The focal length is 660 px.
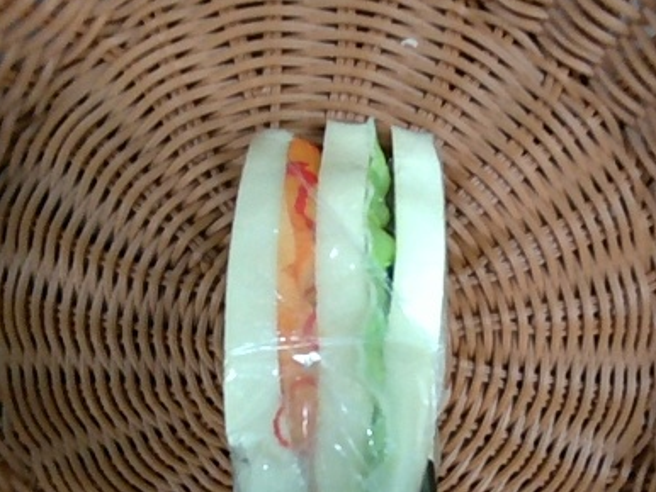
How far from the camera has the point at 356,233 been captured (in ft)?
0.47

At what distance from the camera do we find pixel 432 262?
14.6 centimetres

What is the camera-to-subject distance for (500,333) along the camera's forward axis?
0.640 ft

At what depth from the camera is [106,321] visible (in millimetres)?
211

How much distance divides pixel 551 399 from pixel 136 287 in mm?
132

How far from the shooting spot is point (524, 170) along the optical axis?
0.615ft

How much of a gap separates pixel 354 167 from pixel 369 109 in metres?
0.04

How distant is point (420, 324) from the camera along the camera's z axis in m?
0.14

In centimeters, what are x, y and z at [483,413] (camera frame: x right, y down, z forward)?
(4.9, 5.2, 20.0)

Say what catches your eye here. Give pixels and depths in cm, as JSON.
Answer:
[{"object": "sandwich", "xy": [340, 326], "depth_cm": 13.4}]

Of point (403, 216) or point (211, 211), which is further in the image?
point (211, 211)

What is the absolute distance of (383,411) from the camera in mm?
129

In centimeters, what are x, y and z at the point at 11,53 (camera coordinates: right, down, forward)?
(-8.6, -5.2, 19.2)

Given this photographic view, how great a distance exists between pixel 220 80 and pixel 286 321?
9.1 centimetres

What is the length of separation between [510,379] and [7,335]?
15.9 centimetres

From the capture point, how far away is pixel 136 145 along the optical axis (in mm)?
202

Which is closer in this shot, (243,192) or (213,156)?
(243,192)

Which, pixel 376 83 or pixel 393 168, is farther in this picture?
pixel 376 83
